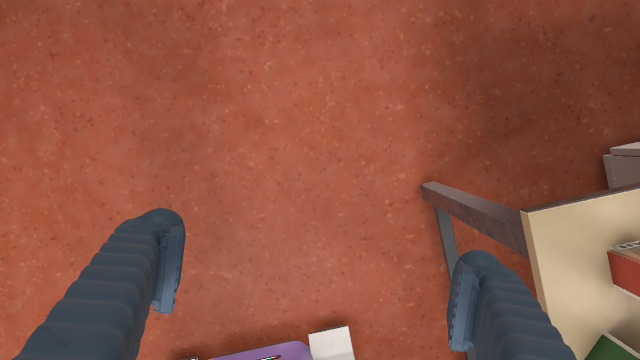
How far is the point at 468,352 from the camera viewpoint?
1351mm

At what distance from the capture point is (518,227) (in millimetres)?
709

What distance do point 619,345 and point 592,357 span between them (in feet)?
0.125

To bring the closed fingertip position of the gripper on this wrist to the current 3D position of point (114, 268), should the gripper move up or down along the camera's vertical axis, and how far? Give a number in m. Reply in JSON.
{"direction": "up", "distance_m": 0.019}

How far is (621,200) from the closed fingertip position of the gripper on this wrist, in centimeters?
47.0

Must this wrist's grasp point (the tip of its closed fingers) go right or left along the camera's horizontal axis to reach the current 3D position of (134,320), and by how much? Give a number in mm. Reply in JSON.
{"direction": "left", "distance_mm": 54}

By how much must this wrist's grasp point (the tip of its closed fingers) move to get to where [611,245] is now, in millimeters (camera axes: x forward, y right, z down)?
(330, 327, 23)

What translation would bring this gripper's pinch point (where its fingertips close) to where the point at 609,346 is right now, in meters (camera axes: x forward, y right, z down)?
(0.312, 0.316, 0.130)

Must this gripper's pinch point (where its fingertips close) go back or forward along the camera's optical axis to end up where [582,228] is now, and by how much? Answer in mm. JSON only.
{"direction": "forward", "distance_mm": 329}

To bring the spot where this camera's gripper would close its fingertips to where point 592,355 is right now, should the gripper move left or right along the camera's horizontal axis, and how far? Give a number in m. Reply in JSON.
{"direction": "right", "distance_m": 0.305}

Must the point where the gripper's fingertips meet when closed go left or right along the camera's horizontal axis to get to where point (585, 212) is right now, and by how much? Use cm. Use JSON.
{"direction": "right", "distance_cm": 29.7}

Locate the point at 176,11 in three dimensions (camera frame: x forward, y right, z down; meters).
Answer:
(1.459, -0.372, -0.436)

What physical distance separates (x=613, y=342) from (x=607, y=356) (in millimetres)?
17

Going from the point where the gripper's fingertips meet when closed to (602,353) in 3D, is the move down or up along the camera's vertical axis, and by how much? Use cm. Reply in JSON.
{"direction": "down", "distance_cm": 13.9}

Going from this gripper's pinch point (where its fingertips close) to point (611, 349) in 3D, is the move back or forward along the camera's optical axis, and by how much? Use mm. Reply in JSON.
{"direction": "forward", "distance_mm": 307}

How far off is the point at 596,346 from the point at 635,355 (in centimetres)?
6.5

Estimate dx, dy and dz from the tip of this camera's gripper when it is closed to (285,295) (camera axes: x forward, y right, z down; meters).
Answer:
(1.202, -0.090, 0.257)

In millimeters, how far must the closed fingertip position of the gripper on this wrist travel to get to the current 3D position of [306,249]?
1202

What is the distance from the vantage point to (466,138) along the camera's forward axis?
1469 millimetres

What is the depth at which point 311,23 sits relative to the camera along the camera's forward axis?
145.6cm
